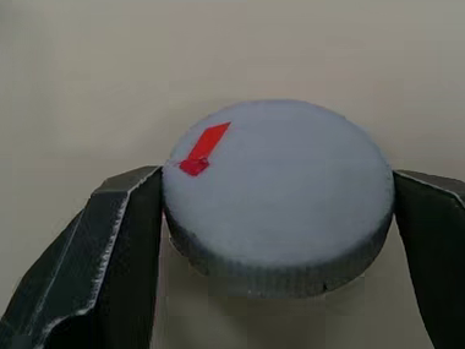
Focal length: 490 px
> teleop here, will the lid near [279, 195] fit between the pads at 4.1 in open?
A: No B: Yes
B
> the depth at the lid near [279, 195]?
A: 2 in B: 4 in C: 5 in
B
